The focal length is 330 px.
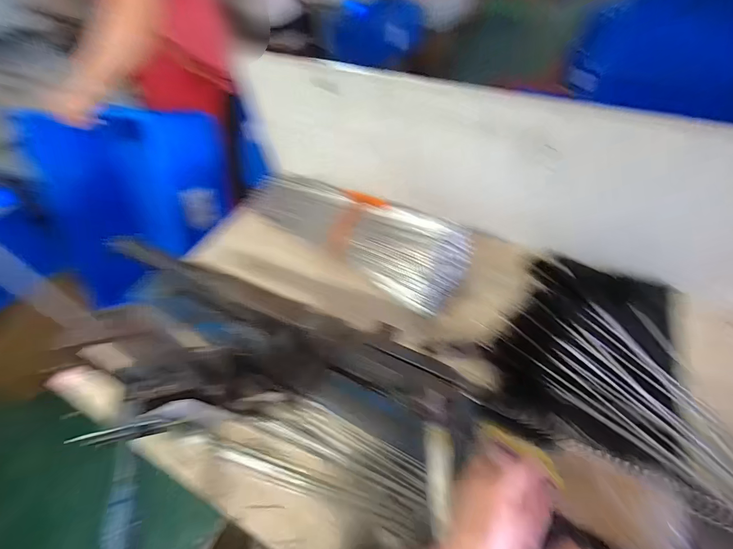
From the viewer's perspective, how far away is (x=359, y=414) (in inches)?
17.69

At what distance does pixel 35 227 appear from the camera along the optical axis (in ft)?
3.214

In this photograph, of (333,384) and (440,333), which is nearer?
(333,384)

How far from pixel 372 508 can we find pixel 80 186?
1149 millimetres

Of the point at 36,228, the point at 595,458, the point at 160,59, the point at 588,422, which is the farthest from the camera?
the point at 36,228

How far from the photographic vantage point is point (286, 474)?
1.466 ft

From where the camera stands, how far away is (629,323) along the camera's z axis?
529 mm

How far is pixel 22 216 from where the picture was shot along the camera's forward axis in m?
0.956

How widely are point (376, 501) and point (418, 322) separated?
273mm

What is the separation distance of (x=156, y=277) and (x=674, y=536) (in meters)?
0.783

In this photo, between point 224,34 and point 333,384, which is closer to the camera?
point 333,384

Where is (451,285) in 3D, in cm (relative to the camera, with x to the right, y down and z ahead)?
(13.9, 1.8, 54.9)

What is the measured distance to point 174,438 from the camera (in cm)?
45.1

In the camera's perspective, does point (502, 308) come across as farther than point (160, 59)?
No

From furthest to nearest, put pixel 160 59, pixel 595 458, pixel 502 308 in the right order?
pixel 160 59, pixel 502 308, pixel 595 458

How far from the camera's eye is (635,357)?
0.491 meters

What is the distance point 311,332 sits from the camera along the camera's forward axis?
390 millimetres

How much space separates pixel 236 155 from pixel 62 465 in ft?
5.216

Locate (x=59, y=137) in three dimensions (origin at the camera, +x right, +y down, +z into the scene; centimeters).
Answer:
(-84.8, -38.0, 92.3)

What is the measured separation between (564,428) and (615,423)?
63 millimetres

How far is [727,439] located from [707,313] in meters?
0.234

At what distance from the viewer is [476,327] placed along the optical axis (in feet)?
1.765

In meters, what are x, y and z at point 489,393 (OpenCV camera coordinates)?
(0.177, 0.173, 0.483)
